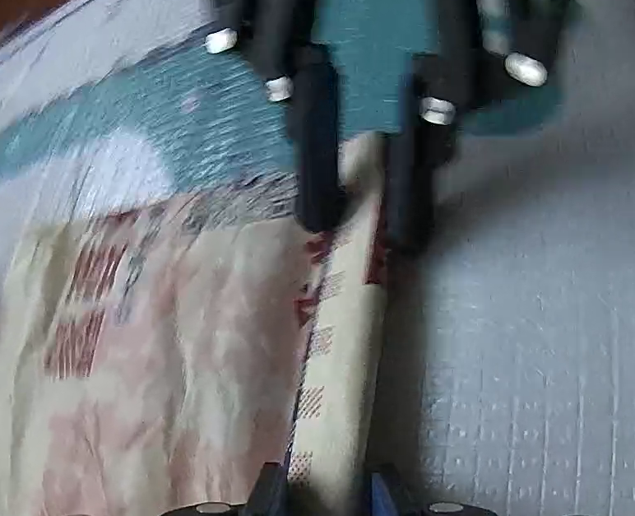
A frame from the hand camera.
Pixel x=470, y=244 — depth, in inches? About 7.4 inches
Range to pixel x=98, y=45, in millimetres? About 423 millimetres
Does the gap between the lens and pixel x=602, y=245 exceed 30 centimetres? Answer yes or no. No
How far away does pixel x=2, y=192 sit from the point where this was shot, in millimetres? About 391 millimetres
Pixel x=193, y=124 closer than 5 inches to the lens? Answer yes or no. No
